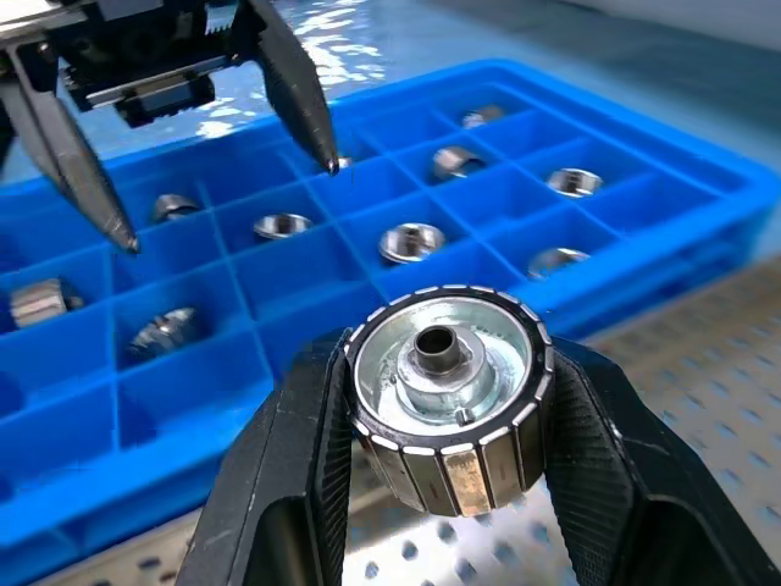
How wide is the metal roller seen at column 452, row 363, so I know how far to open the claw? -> 3.3cm
